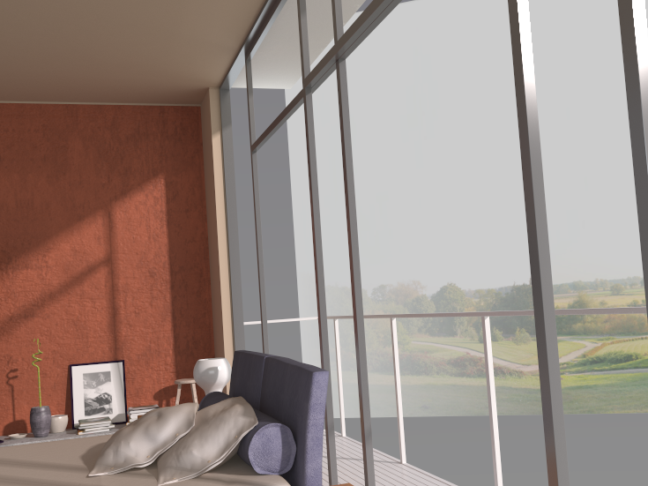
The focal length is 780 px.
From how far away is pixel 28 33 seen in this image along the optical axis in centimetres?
545

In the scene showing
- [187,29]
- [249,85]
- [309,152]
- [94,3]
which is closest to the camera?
[309,152]

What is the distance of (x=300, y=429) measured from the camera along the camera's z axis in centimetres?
290

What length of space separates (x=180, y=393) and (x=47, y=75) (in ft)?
9.46

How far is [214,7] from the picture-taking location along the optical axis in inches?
203

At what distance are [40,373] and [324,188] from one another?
18489 mm

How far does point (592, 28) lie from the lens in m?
21.9

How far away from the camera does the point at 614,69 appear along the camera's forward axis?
21652 millimetres

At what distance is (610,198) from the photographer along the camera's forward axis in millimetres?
21509

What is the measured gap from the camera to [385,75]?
79.9ft

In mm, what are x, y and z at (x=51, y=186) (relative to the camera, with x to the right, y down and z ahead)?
(-2406, -498, 7049)

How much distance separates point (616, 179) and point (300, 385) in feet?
66.9

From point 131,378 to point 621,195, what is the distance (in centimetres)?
1765

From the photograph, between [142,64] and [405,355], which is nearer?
[142,64]

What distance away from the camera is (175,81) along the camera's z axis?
22.1 ft

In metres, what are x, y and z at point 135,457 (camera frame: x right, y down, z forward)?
(-0.76, 0.87, 3.19)

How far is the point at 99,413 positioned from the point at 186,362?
86 cm

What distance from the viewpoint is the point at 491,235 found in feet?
74.8

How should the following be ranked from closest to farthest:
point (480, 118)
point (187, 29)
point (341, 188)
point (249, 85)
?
point (187, 29) → point (249, 85) → point (480, 118) → point (341, 188)

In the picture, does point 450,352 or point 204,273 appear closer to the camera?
point 204,273

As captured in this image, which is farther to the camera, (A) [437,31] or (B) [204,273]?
(A) [437,31]

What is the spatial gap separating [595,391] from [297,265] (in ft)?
32.3

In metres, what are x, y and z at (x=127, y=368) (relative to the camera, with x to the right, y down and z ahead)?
(-1.76, 1.12, 7.07)
